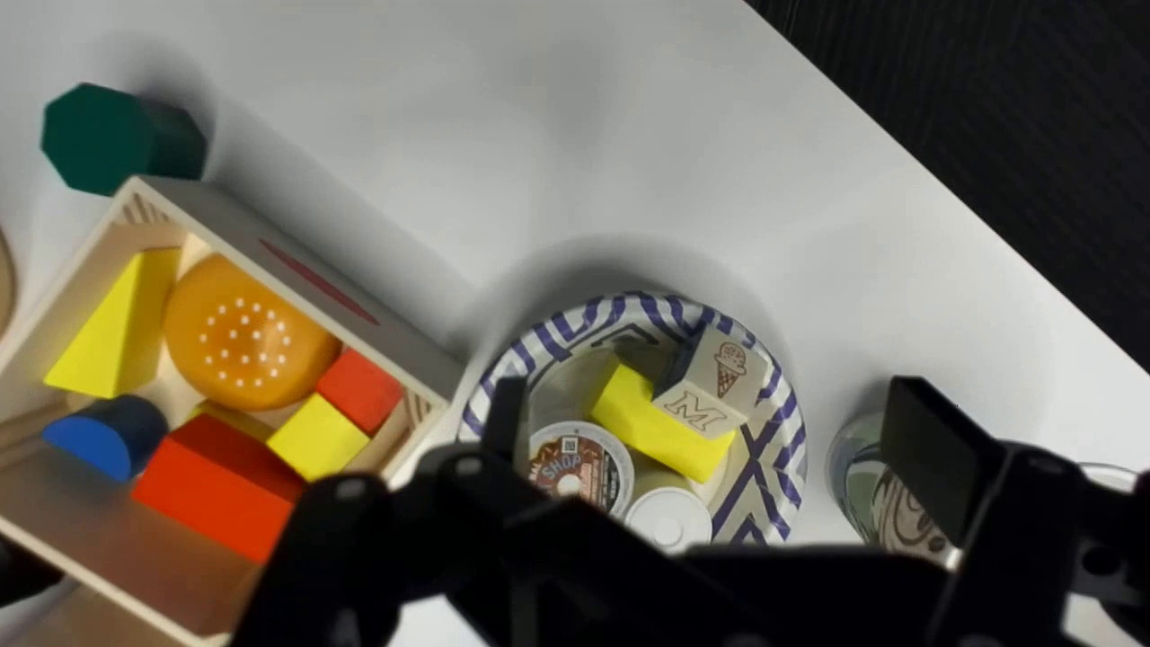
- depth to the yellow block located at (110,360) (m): 0.25
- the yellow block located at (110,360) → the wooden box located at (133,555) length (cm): 7
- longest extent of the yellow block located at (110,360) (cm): 5
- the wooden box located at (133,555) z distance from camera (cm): 25
